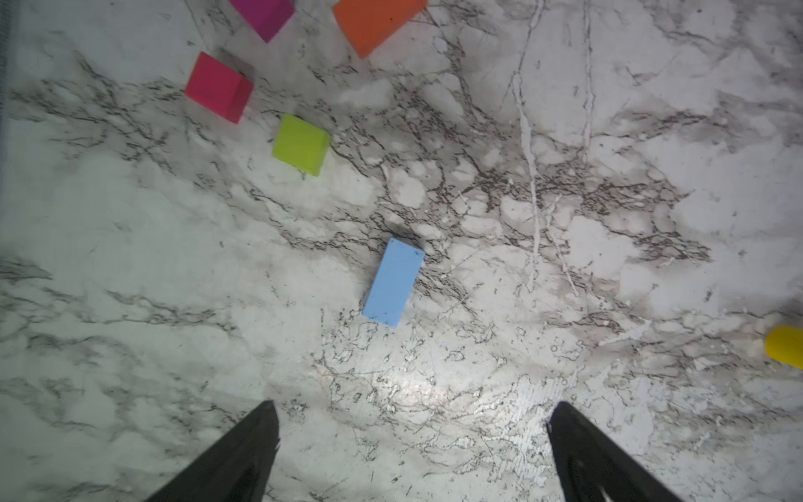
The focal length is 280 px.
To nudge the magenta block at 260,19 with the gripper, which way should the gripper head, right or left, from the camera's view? Left
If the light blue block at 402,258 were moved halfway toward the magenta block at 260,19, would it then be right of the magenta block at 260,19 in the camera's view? Yes
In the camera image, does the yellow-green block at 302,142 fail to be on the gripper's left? No
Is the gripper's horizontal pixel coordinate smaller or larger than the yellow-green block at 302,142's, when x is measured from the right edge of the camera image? Smaller
